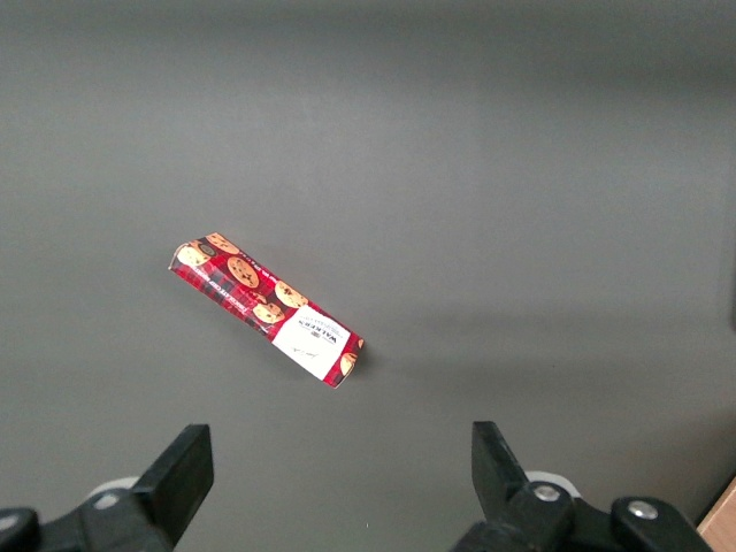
* **nearest to cam (point (244, 74)|point (652, 508)):** point (652, 508)
* **larger camera distance point (285, 332) or point (205, 350):** point (205, 350)
* **camera depth of point (51, 298) (m):** 0.554
* **camera depth of point (68, 424) (m):** 0.588
